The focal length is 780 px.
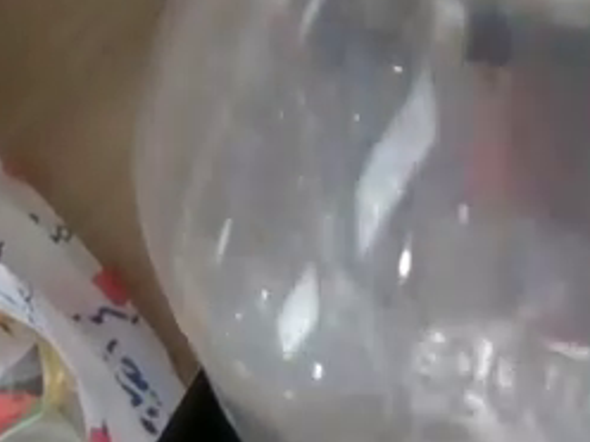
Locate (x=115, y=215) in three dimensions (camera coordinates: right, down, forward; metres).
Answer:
(-0.079, -0.002, 0.374)

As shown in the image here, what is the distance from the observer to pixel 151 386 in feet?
1.016

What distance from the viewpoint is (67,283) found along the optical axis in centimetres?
31.6

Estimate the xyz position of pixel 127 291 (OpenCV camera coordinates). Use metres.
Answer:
(-0.073, 0.032, 0.367)

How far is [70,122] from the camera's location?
1.255 feet

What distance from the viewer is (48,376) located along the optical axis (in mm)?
378

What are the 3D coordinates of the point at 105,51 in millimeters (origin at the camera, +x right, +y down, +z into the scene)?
(-78, -71, 360)

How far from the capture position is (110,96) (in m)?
0.365

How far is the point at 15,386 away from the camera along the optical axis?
1.194ft

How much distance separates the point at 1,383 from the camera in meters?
0.357

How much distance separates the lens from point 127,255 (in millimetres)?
374

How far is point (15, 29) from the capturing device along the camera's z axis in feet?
1.287
